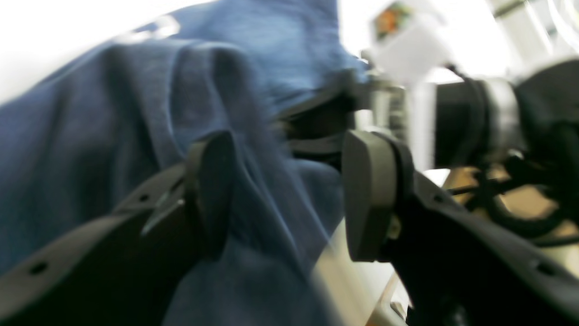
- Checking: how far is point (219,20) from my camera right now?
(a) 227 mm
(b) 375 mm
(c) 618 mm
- (a) 227 mm
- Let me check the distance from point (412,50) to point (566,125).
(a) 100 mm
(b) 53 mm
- (a) 100 mm
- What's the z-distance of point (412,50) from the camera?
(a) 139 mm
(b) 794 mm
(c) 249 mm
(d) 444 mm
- (a) 139 mm
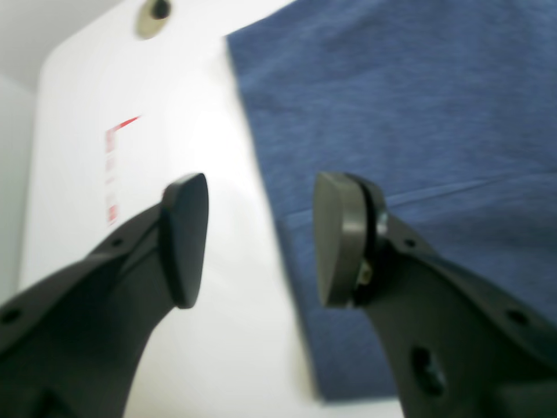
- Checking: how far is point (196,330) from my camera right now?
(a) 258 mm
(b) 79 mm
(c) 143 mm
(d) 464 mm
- (a) 258 mm
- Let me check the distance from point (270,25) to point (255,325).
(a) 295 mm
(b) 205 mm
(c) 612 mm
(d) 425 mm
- (a) 295 mm
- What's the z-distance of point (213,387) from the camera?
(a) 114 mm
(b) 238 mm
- (b) 238 mm
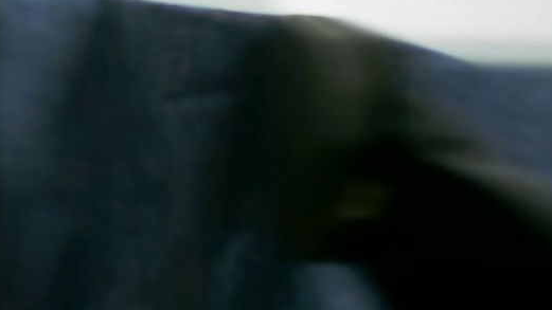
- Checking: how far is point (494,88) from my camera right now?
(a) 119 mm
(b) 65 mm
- (a) 119 mm
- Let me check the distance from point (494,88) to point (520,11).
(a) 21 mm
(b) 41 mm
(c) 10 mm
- (a) 21 mm
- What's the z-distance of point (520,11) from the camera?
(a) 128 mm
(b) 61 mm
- (a) 128 mm
